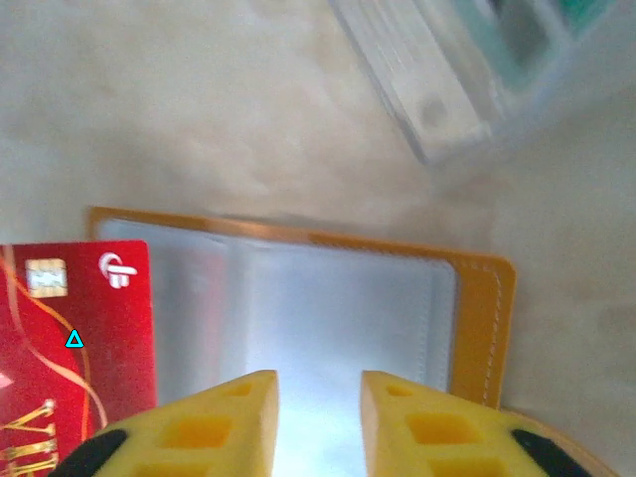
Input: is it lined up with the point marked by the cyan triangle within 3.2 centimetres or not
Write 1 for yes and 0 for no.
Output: 0
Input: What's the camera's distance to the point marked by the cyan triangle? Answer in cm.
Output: Maybe 11.5 centimetres.
